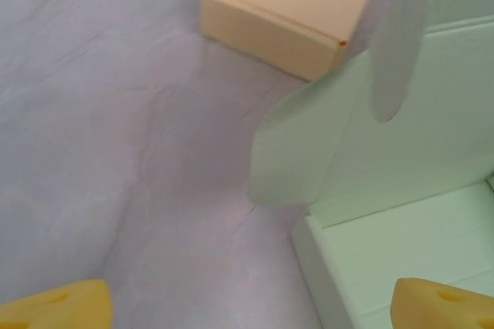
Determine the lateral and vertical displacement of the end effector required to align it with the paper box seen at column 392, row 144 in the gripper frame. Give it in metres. Needs 0.063 m to the right and 0.010 m up to point at the paper box seen at column 392, row 144.
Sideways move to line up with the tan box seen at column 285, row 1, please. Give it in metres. It comes to 0.025 m to the right.
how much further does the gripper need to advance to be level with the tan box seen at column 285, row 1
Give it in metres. I'd say 0.198 m.
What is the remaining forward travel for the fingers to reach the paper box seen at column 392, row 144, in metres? 0.078 m in the pointing direction.
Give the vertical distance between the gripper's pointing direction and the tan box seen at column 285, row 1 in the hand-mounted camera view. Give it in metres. Estimate: 0.063 m up.
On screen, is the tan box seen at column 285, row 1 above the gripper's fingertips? Yes.
